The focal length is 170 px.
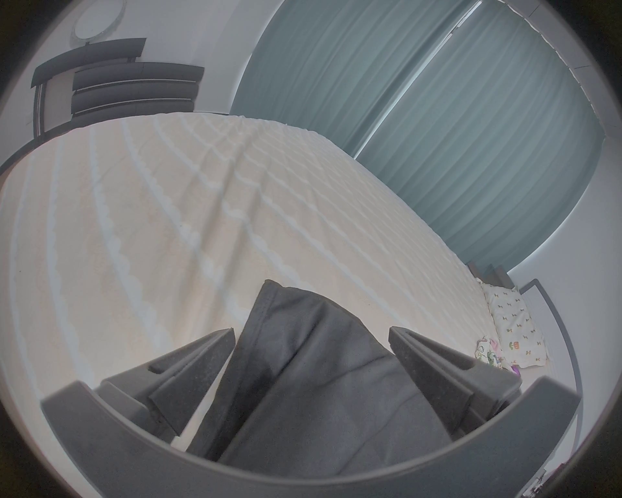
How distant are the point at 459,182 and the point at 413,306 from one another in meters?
1.32

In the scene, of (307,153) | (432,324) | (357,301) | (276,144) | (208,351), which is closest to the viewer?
(208,351)

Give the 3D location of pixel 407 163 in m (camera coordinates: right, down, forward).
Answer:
(0.758, -0.665, 1.110)

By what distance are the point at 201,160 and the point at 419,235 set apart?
31.15 inches

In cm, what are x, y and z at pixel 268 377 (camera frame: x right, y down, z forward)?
(-3.4, 10.3, 11.2)

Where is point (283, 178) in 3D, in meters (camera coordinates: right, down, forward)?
(-0.058, -0.153, 0.346)

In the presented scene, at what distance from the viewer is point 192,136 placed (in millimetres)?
288

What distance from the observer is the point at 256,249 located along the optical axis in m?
0.20

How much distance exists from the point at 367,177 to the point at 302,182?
579 mm

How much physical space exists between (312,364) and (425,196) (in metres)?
1.48

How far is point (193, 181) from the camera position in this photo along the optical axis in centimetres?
21.0

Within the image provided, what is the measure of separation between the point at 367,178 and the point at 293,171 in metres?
0.55

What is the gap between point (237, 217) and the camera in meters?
0.21

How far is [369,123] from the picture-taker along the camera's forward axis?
1.08 meters

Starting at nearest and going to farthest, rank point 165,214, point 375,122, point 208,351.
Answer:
1. point 208,351
2. point 165,214
3. point 375,122

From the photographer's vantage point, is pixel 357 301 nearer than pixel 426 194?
Yes

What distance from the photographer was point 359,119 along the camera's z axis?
109.7 centimetres

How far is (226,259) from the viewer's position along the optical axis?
0.546 ft

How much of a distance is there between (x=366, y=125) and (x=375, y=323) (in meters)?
1.43

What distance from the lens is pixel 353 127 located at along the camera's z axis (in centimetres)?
114.4

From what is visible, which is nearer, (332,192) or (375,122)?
(332,192)

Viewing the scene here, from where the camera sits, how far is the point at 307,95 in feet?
3.81

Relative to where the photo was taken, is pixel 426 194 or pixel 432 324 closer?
pixel 432 324
